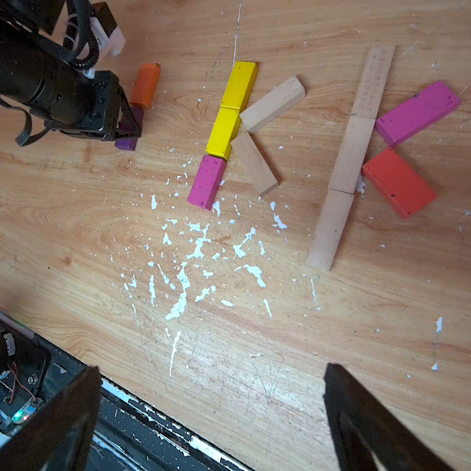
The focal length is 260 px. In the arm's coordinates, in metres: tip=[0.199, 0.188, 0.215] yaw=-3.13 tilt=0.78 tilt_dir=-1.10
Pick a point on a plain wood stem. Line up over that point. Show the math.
Plain wood stem: at (351, 155)
Where the gripper would land: (293, 325)
Gap right in the picture ≈ 0.069 m
Gap up in the picture ≈ 0.159 m
Picture right, in the arm's axes = (cos(yaw), sin(yaw)) = (cos(-3.13), sin(-3.13)) = (-1.000, -0.012)
Picture up, in the arm's axes = (-sin(yaw), cos(yaw)) = (0.012, -1.000)
Move = gap right * picture right + gap up * picture up = 0.069 * (-1.000, -0.012) + 0.159 * (0.012, -1.000) = (-0.067, -0.160) m
Goal = tip + move = (0.199, 0.188) + (-0.067, -0.160) = (0.132, 0.028) m
Length of the move = sqrt((-0.067)^2 + (-0.160)^2) = 0.173 m
Lined up to begin with (within 0.02 m)? 0.173 >= 0.02, so no
